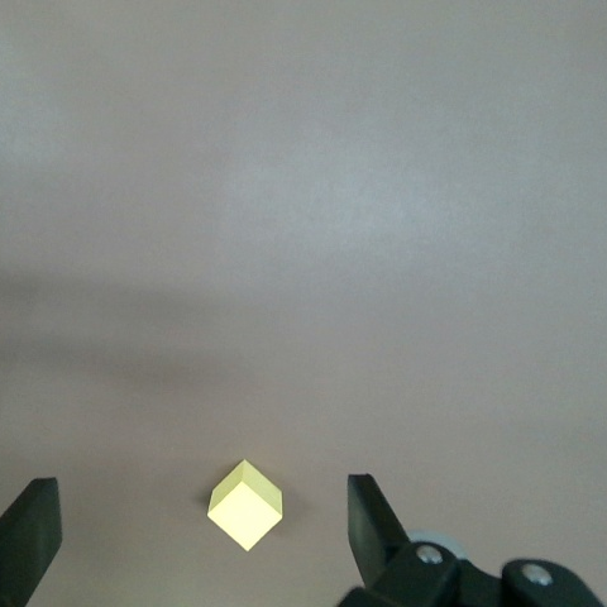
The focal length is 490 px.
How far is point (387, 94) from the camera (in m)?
0.540
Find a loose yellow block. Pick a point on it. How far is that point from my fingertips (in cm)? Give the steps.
Where the fingertips would meet: pixel (204, 483), depth ≈ 16.4 cm
Loose yellow block: pixel (244, 505), depth ≈ 55.5 cm
Ahead = object depth − fingertip depth = 55.5 − 16.4 = 39.1 cm
Right of the fingertips ≈ 2.0 cm
Down from the fingertips ≈ 16.7 cm
Distance = √(ahead² + right² + down²) = √(39.1² + 2.0² + 16.7²) = 42.6 cm
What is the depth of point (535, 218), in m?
0.548
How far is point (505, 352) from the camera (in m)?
0.571
